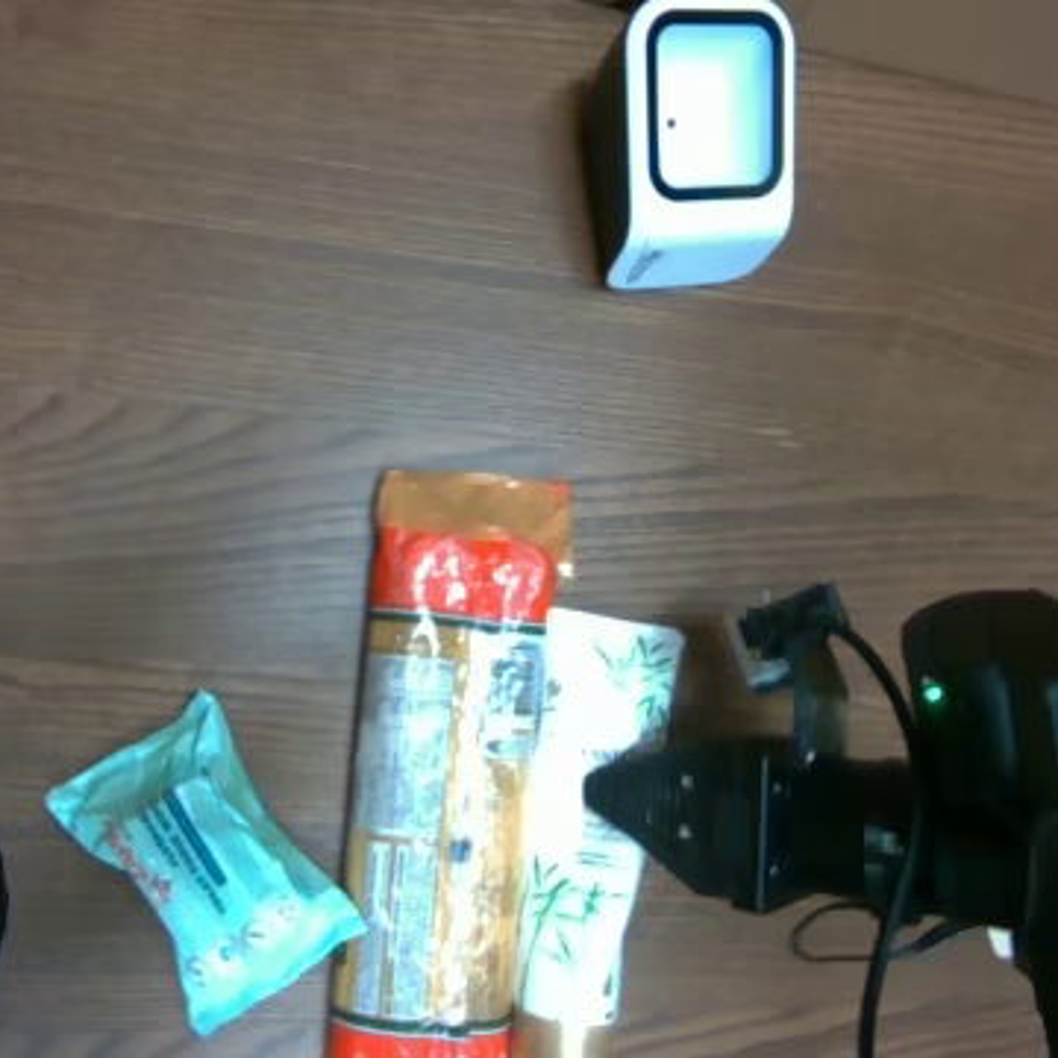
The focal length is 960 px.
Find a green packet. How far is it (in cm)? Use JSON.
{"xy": [166, 812], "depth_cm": 40.4}
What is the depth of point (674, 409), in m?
0.521
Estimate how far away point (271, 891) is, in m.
0.414
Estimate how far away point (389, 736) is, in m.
0.443
